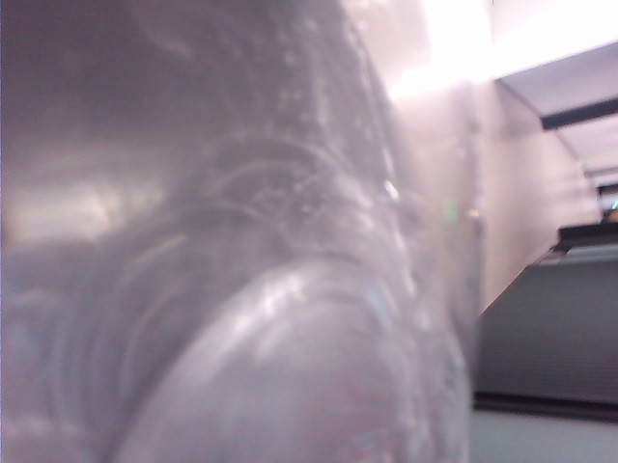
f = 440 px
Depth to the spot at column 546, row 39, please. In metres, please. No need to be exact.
3.90
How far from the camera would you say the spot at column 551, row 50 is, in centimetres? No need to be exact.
386
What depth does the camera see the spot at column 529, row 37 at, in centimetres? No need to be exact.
398
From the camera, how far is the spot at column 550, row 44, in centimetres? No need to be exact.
387
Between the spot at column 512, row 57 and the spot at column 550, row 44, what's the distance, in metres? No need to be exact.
0.32
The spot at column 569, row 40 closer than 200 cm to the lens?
no
